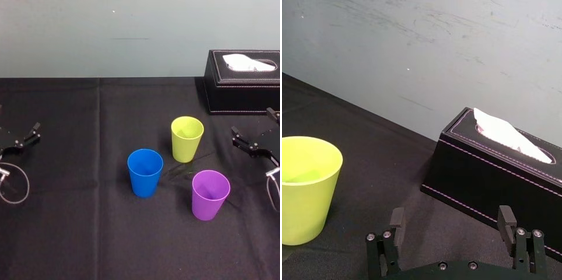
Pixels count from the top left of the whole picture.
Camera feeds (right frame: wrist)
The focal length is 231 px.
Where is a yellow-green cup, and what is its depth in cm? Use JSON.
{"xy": [296, 186], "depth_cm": 15.7}
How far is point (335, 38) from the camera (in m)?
0.728
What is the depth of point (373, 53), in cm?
70.4
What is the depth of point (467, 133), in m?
0.290
